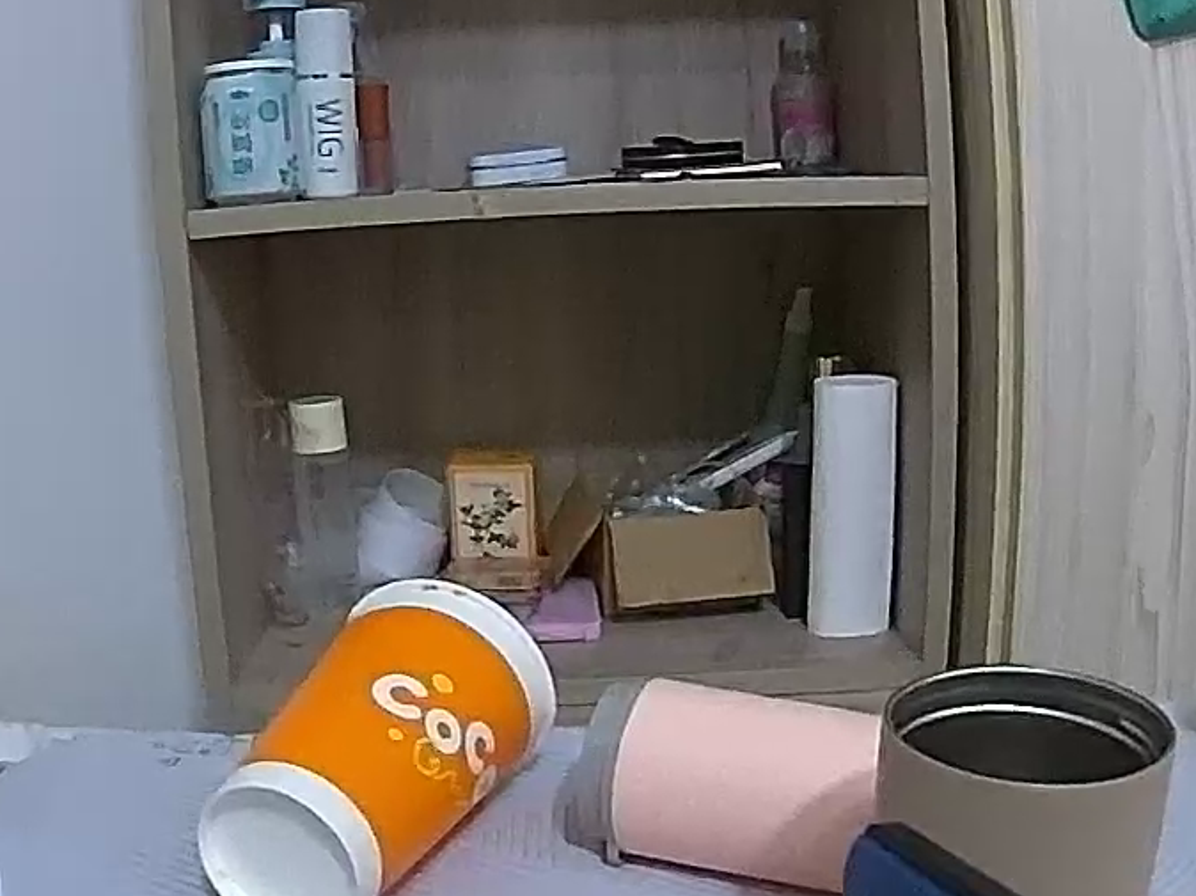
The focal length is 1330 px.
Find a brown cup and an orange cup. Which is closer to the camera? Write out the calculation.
Brown cup: pixel (1074, 804), depth ≈ 26.4 cm
Orange cup: pixel (433, 691), depth ≈ 45.4 cm
Depths: 26.4 < 45.4
Closer to the camera: brown cup
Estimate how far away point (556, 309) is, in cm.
106.6
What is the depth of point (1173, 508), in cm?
72.0
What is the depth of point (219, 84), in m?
0.793
